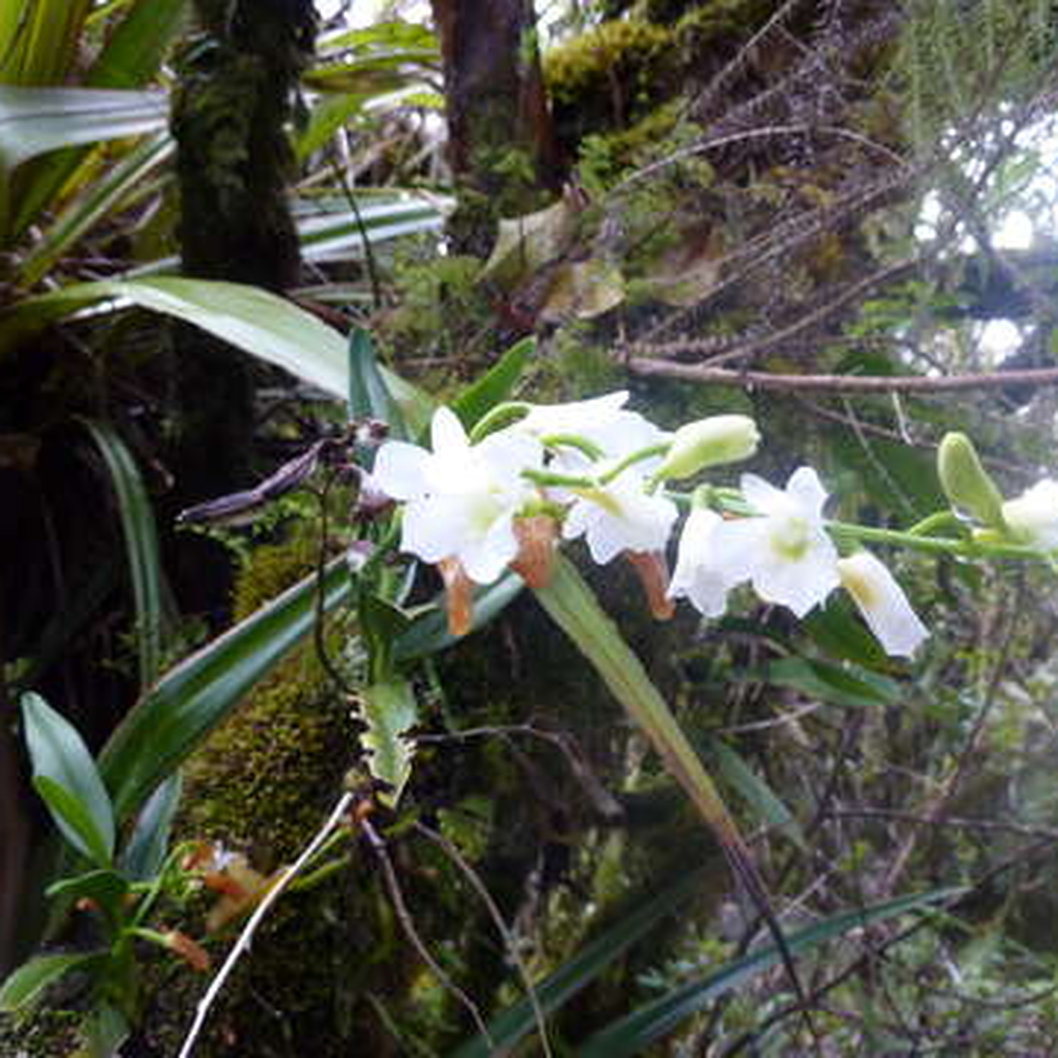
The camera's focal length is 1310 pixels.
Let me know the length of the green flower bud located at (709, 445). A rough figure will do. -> 0.02 meters
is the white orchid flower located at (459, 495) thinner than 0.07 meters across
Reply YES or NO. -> YES
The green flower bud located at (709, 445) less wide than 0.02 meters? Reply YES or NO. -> YES
